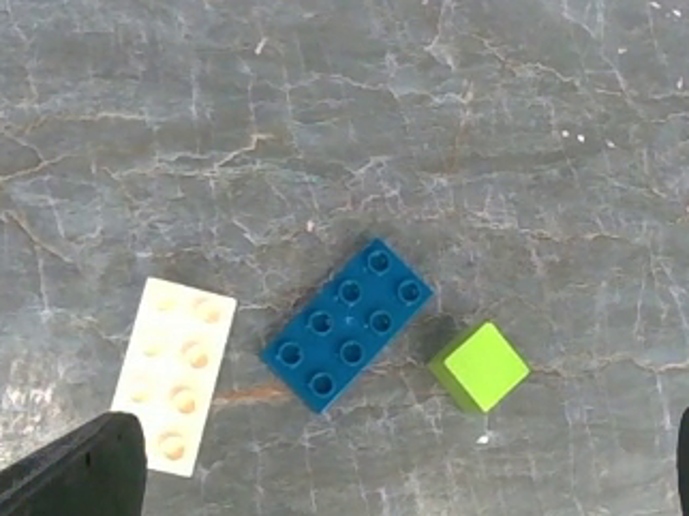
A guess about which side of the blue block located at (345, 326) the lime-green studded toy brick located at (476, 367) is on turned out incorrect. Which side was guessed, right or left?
left
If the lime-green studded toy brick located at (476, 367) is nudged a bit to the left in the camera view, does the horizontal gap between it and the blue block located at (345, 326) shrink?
yes
